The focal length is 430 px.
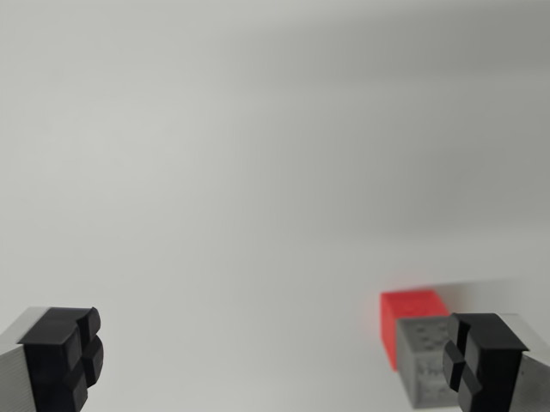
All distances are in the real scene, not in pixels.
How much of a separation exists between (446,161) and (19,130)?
39.7 centimetres

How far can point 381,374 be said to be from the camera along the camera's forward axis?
0.474 m

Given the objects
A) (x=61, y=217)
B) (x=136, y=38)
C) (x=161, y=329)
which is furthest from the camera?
(x=161, y=329)

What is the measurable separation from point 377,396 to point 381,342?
6.8 cm

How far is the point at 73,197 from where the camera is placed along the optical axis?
1.384 ft

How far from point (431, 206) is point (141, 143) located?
0.924ft

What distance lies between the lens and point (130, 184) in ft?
1.370

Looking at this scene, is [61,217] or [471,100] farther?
[61,217]

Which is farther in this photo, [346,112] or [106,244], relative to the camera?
[106,244]

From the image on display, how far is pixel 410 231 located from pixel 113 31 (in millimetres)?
328

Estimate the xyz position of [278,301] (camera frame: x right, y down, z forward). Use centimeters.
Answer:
(-0.3, 9.8, 45.1)

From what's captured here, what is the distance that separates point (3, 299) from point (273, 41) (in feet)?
1.233

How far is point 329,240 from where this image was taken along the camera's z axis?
43.2cm

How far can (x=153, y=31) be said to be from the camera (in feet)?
1.241

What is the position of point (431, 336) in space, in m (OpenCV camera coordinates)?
(0.126, 0.108, 0.368)

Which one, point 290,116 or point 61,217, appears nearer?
point 290,116

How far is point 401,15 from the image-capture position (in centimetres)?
37.2

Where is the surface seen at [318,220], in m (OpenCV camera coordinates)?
(0.036, 0.012, 0.425)

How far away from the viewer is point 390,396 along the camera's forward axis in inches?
18.94

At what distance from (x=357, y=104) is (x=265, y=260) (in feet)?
0.576

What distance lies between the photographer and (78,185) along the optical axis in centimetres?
41.8

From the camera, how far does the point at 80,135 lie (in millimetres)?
405

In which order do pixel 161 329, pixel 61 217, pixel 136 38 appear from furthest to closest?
pixel 161 329
pixel 61 217
pixel 136 38
